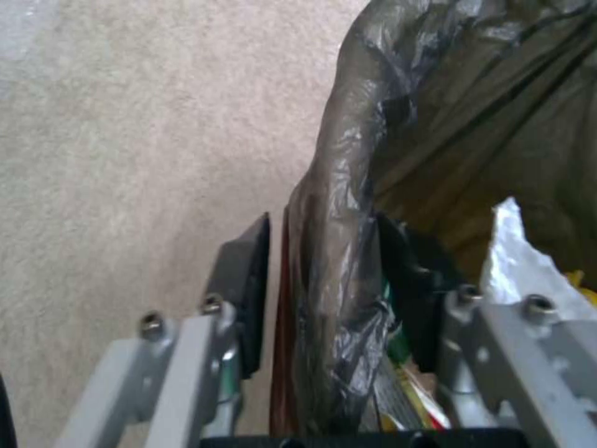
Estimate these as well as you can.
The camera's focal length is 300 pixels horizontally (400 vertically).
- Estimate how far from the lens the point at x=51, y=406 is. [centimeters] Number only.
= 25.9
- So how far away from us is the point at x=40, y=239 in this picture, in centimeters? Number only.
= 28.2
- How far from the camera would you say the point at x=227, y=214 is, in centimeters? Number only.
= 33.3
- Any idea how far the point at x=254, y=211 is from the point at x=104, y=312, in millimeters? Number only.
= 164
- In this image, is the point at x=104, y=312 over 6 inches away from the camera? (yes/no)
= Yes
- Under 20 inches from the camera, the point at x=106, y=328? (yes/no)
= Yes
